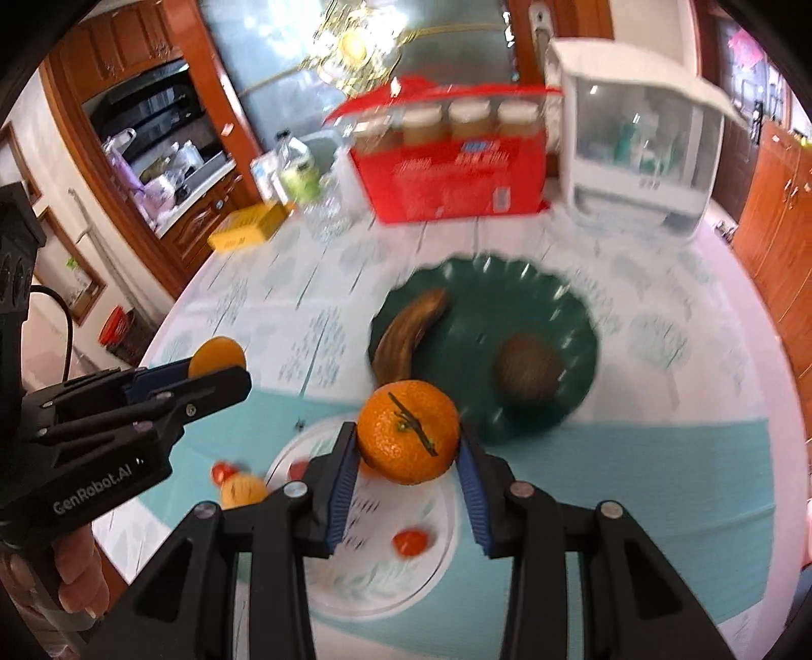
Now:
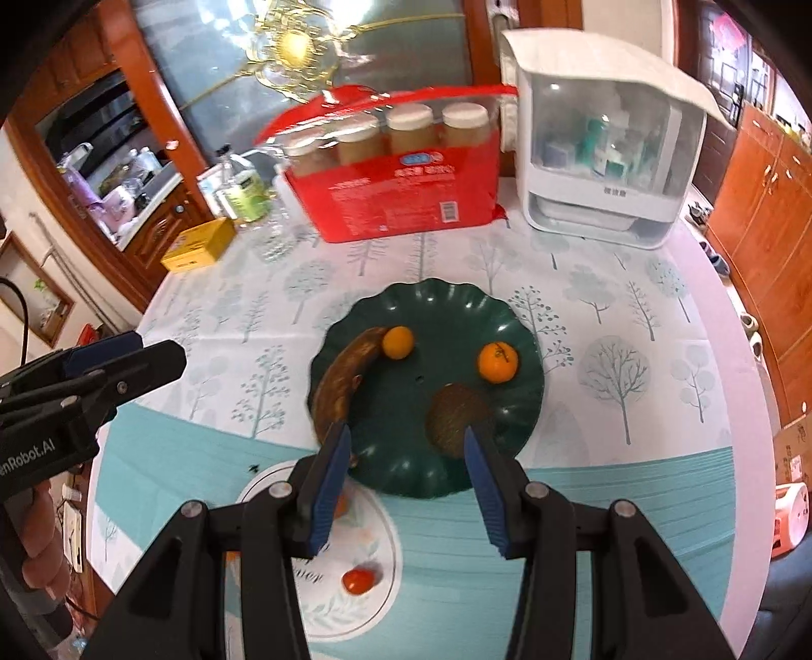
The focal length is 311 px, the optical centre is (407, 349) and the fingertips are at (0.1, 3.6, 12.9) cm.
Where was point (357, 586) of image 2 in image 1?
[410, 547]
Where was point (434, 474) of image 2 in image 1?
[499, 421]
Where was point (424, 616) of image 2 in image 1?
[480, 583]
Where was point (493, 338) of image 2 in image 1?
[549, 304]
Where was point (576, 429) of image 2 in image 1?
[628, 388]
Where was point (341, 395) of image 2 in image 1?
[404, 347]
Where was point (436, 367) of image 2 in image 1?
[496, 327]
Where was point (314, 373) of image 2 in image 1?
[375, 330]
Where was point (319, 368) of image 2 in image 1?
[381, 325]
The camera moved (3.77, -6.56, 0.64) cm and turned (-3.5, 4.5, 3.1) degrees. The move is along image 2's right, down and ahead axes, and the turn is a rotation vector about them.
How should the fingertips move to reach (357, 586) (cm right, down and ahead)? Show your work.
Match in image 1: (410, 547)
Lens distortion: too large to triangulate
Depth ≈ 21.2 cm
Right of the camera ≈ -4.4 cm
Down from the camera ≈ 20.9 cm
Offset = (right, down, depth) - fingertips = (-4.4, 20.9, 21.2) - (0.1, 3.6, 12.9) = (-4.5, 17.3, 8.3) cm
Between the fingers? no
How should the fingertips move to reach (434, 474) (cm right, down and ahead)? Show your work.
Match in image 1: (499, 421)
Lens distortion: small
With the camera's turn undone = (499, 421) rotated by (3.5, -4.5, -3.1) degrees = (475, 396)
Disparity in y = 396 - 474 = -78 px
Pixels from centre = 396 - 349 = 47 px
Depth = (focal length * move down - pixels from centre * move ahead) / disparity = (311 * (-6.56) - 47 * 0.64) / (-78) = (-2040.16 - 30.08) / (-78) = -2070.24 / (-78) = 26.5 cm
Right of the camera ≈ 2.4 cm
Down from the camera ≈ 11.3 cm
Offset = (right, down, depth) - fingertips = (2.4, 11.3, 26.5) - (0.1, 3.6, 12.9) = (2.3, 7.7, 13.6) cm
Between the fingers? no
